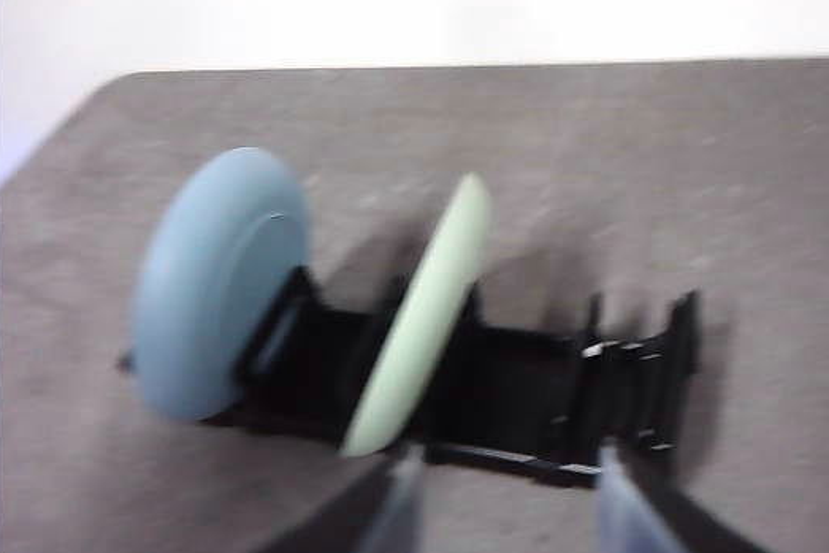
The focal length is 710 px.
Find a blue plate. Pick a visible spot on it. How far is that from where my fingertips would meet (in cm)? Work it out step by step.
Where the fingertips would meet: pixel (511, 458), depth ≈ 13.4 cm
Blue plate: pixel (230, 240), depth ≈ 45.1 cm
Ahead = object depth - fingertip depth = 45.1 - 13.4 = 31.7 cm
Right of the fingertips ≈ -17.7 cm
Down from the fingertips ≈ -7.7 cm
Total distance = sqrt(ahead^2 + right^2 + down^2) = sqrt(31.7^2 + (-17.7)^2 + (-7.7)^2) = 37.1 cm
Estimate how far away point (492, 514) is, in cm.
48.2
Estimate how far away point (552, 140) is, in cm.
71.6
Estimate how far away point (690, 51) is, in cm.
75.2
